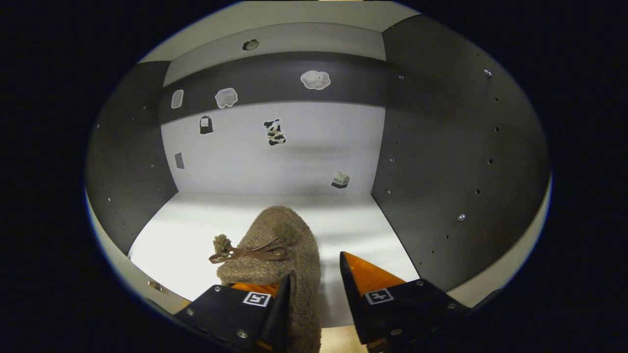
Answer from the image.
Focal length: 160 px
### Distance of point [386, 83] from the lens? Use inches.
about 8.5 inches

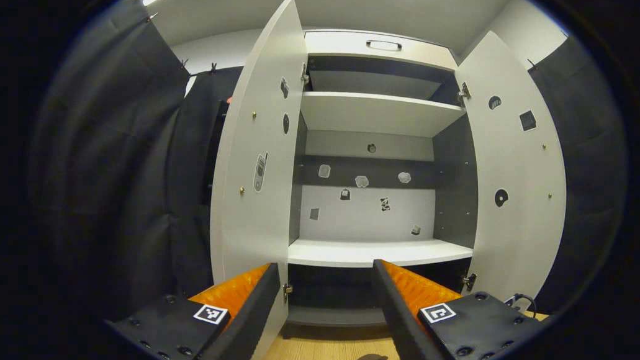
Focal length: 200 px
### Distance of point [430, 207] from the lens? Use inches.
about 28.9 inches

